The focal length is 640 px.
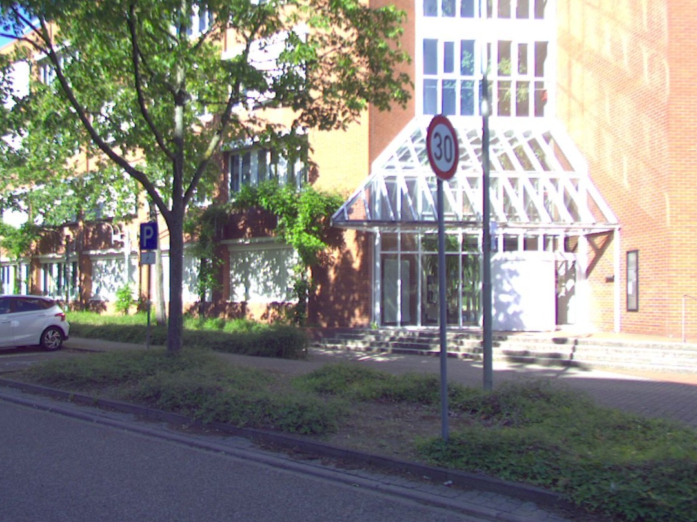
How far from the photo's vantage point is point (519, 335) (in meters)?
17.2

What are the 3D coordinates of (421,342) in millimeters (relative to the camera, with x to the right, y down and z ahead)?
(1932, 2188, 18048)

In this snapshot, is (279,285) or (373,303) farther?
(279,285)

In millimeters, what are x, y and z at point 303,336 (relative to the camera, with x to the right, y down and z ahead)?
(-1159, 1845, 16095)

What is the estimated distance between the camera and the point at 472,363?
1550 centimetres

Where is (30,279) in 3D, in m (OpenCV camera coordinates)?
(-16.58, 0.91, 31.59)

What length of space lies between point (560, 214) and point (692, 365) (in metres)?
8.05

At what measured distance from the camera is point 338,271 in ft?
68.2

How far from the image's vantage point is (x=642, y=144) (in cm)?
1896

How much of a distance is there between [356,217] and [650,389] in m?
11.0

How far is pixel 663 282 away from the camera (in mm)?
18113

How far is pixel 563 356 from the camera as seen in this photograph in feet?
52.0

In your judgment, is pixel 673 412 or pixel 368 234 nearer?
pixel 673 412

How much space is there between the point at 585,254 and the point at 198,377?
16052mm

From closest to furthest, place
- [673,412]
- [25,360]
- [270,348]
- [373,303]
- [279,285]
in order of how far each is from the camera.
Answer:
[673,412]
[25,360]
[270,348]
[373,303]
[279,285]

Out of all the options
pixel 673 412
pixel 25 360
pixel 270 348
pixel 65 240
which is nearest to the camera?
pixel 673 412

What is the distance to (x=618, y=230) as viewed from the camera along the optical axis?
19.8 metres

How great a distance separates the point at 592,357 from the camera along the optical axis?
15.5 metres

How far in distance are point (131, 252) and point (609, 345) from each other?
18968mm

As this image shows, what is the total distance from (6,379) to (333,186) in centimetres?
1289

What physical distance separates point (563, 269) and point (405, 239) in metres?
5.33

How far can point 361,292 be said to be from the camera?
66.5ft

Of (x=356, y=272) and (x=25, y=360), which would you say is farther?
(x=356, y=272)
